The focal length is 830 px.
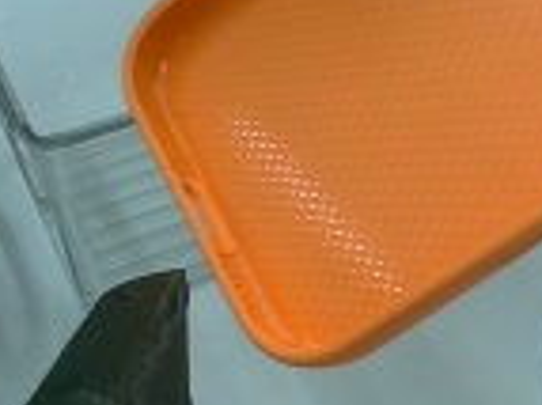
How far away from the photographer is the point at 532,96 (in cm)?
12.7

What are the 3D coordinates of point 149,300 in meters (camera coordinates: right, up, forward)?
(-0.014, -0.011, 0.095)

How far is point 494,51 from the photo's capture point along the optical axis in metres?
0.131

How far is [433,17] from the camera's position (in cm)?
13.7

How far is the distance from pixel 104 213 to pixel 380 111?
17.3cm

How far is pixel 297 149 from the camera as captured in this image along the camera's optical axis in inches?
5.62

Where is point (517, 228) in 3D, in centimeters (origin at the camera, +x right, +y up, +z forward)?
(3.5, -0.4, 11.6)

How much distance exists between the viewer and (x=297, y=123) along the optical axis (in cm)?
14.4

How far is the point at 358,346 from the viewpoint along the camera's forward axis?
13.0 cm

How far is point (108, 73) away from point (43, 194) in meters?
0.103

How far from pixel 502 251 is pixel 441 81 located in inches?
1.22

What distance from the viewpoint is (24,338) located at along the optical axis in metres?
0.256

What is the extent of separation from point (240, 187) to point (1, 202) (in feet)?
0.581

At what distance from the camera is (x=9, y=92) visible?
0.228 meters

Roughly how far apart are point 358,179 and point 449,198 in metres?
0.016

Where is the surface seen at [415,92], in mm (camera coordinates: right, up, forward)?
(24, 18, 135)

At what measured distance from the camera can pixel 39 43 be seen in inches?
14.47

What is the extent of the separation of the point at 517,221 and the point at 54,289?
0.185 metres
